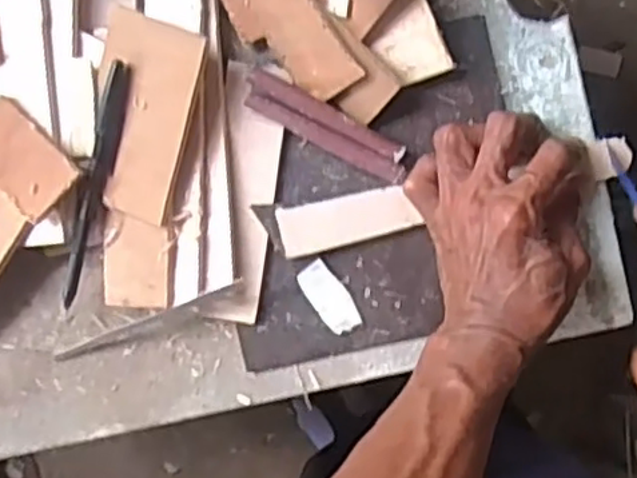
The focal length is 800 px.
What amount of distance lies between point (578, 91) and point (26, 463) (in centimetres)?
101.1

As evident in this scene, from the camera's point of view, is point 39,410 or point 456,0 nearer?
point 456,0

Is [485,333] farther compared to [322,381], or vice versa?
[322,381]

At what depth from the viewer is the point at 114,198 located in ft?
1.580

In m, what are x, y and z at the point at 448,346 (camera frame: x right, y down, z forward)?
(0.068, 0.055, 0.411)

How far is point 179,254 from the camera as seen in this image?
48.3cm

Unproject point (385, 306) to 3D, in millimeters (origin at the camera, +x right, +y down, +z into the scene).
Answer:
(42, 40, 486)

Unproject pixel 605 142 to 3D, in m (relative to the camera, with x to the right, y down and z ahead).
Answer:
(0.168, -0.056, 0.447)

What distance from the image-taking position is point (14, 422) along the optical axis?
0.544 meters

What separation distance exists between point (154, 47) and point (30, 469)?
0.908 meters

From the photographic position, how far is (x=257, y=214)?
0.481 m

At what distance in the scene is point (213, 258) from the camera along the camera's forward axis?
1.584 ft

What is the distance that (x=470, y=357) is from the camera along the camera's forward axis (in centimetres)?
39.7

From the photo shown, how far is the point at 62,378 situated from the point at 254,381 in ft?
0.401

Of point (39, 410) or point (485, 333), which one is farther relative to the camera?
point (39, 410)

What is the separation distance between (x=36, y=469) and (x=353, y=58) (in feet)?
3.105

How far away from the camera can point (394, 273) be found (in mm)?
483

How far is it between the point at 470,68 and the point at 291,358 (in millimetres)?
207

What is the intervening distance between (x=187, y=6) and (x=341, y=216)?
0.151 m

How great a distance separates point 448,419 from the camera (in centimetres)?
36.5

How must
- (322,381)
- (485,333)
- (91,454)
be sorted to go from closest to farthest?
(485,333) → (322,381) → (91,454)

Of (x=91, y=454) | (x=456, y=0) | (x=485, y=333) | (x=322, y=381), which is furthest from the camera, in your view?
(x=91, y=454)

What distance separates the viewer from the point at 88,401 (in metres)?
0.532
